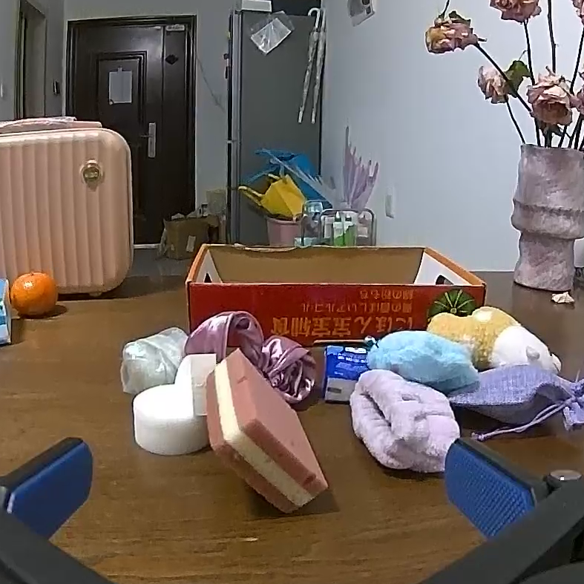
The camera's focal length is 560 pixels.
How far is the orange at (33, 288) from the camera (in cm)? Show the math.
Actual size: about 5.9 cm
Edge pixels: (33, 271), (33, 317)
Size in the image = 317 - 271 = 46 px
Distance = focal length * actual size / size in the image = 560 * 5.9 / 46 = 71.8 cm
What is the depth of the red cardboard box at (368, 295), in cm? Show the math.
Actual size: about 32.6 cm
Edge pixels: (187, 294), (484, 297)
Size in the image = sqrt((484 - 187)^2 + (297 - 294)^2) = 297 px
Distance = focal length * actual size / size in the image = 560 * 32.6 / 297 = 61.5 cm
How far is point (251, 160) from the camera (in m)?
3.281
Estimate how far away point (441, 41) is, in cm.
65.9
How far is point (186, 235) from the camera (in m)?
4.576
